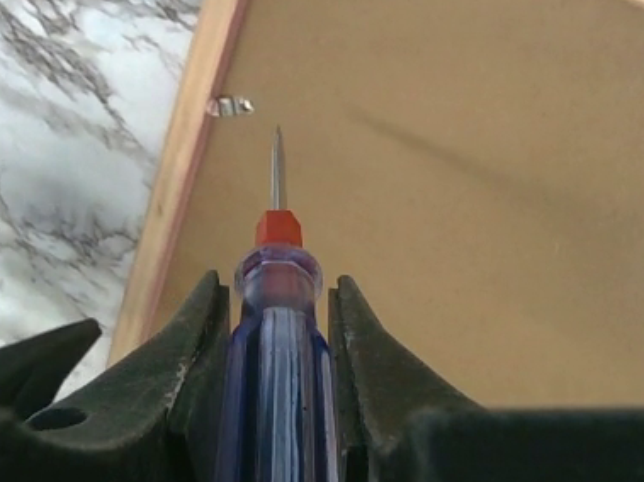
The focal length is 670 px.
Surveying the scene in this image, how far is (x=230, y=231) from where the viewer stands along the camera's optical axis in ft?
1.066

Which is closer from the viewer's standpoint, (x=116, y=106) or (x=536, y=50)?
(x=536, y=50)

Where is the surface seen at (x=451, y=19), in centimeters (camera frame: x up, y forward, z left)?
(8.6, 25.2, -5.0)

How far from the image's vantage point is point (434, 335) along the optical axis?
1.023 ft

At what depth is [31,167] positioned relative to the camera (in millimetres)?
363

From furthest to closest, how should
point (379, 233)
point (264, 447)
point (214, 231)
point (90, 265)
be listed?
point (90, 265), point (214, 231), point (379, 233), point (264, 447)

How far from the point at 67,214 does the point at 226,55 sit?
146mm

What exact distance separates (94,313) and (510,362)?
0.775 feet

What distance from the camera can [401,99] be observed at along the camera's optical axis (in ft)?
0.891

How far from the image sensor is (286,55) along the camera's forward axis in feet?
0.918

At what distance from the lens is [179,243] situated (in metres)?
0.338

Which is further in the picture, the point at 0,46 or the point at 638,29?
the point at 0,46

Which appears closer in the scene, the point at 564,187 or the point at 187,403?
the point at 187,403

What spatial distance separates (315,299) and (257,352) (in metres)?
0.020

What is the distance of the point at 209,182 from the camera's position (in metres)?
0.318

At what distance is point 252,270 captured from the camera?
13.6 centimetres

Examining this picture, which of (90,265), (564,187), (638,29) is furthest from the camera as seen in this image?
(90,265)

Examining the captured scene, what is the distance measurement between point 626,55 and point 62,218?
0.294 m

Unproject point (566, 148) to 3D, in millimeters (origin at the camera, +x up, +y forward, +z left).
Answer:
(36, 258, -96)

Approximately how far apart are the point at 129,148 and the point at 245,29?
0.314ft

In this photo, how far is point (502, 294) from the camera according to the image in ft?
0.959

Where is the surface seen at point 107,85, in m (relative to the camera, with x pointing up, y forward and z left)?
(0.077, 0.326, 0.106)
